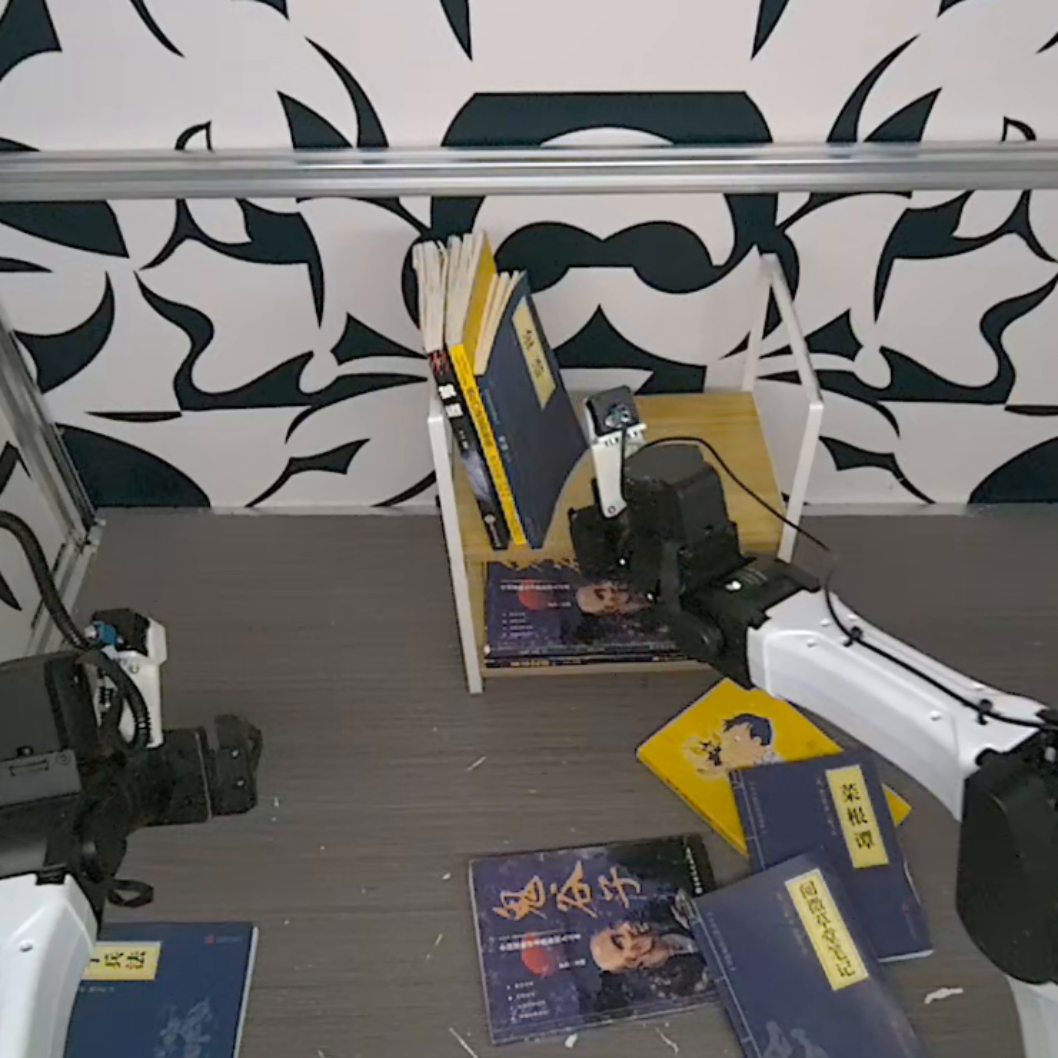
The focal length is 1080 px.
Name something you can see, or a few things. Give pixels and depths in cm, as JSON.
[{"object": "large yellow book", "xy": [475, 292], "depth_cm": 81.7}, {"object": "black standing book on shelf", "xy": [433, 309], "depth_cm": 79.9}]
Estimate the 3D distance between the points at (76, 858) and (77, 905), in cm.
2.4
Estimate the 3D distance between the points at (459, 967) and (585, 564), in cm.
35.3
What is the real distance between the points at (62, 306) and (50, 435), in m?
0.160
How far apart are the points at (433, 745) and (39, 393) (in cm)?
57.3
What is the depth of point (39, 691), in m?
0.602
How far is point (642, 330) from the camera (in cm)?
112.0
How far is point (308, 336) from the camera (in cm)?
110.9
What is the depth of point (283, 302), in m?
1.074
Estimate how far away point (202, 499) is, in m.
1.275
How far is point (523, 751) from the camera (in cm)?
104.0
